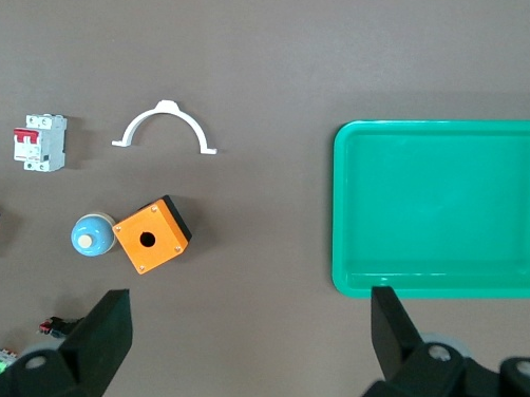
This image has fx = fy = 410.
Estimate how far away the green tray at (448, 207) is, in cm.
61.2
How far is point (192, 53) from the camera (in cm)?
59.5
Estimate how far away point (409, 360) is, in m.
0.10
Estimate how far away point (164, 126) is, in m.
0.61
